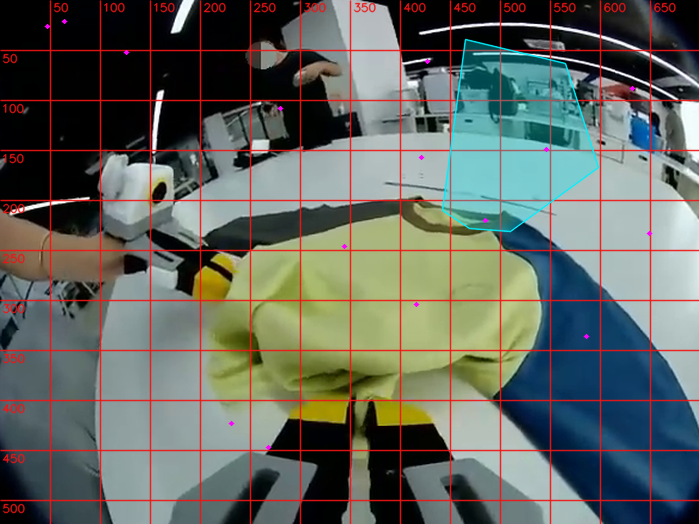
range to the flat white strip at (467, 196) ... 12.3 inches
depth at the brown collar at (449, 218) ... 10.4 inches
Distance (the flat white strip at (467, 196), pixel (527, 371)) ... 10.3 inches
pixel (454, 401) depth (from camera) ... 4.6 inches
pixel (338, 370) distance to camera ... 5.0 inches
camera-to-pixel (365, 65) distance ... 86.9 inches
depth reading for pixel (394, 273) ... 8.3 inches
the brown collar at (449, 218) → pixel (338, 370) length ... 8.3 inches
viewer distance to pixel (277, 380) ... 5.3 inches
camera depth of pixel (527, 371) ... 4.2 inches
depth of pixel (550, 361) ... 4.2 inches
